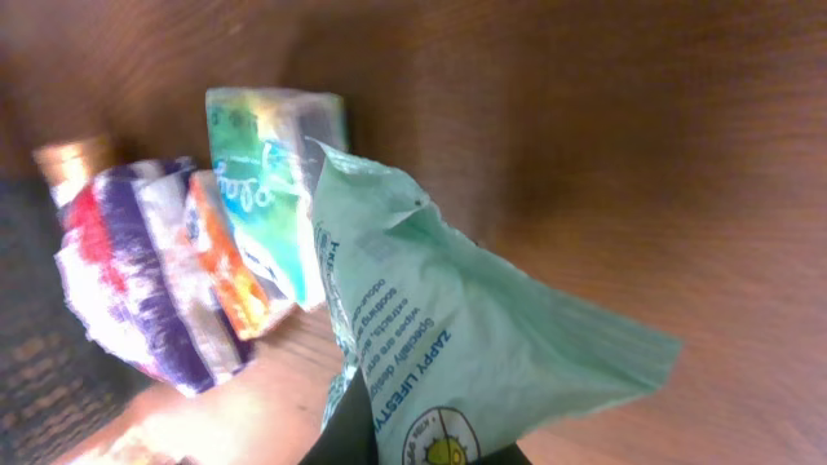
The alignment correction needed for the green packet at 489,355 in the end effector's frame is 1.3 centimetres right and 2.4 centimetres up.
